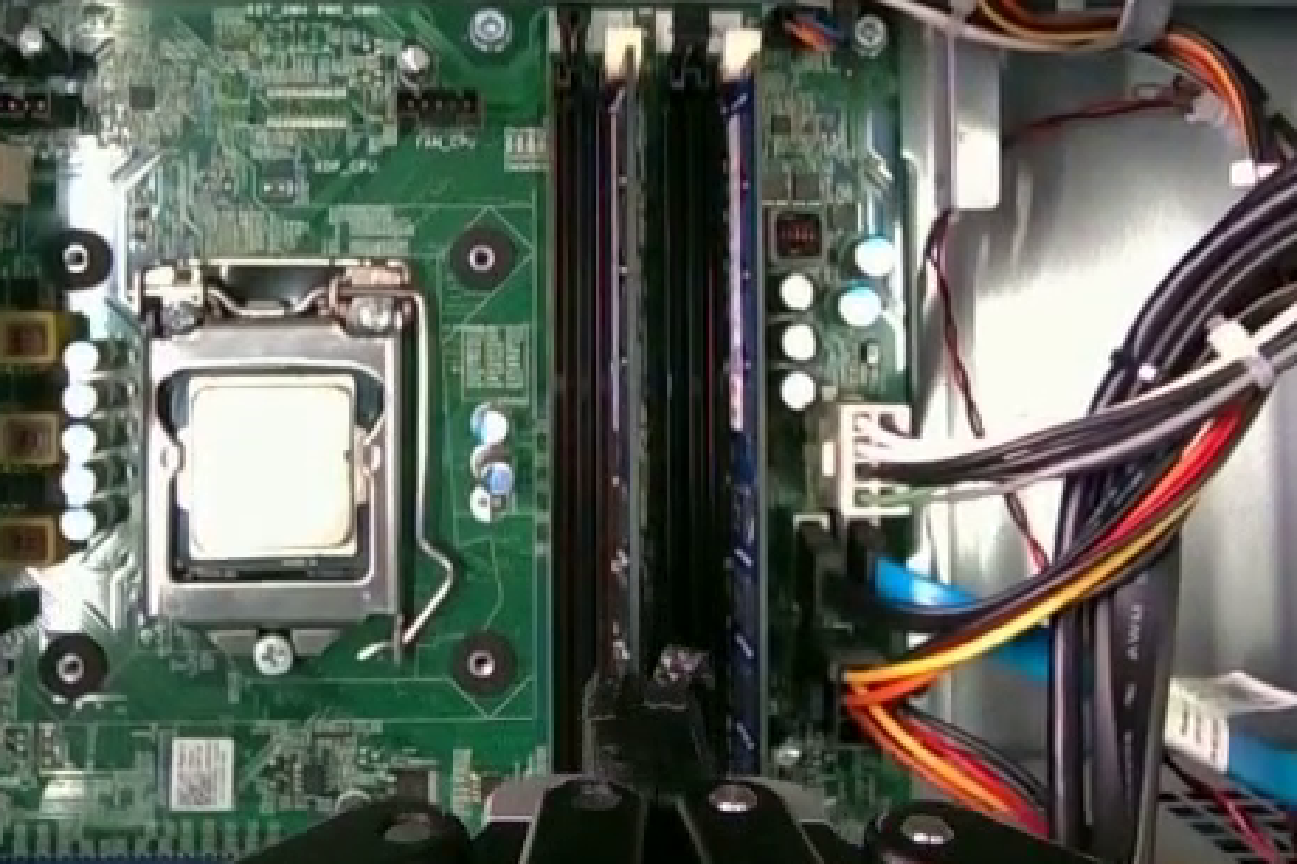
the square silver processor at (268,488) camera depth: 20.1cm
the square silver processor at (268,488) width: 3.1cm
